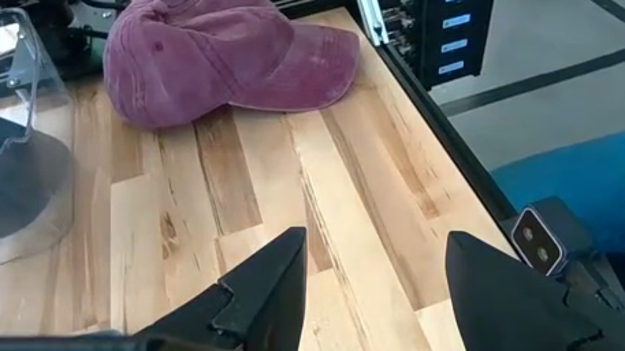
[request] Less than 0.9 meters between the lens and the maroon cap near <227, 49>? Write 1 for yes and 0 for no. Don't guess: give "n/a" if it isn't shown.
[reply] 1
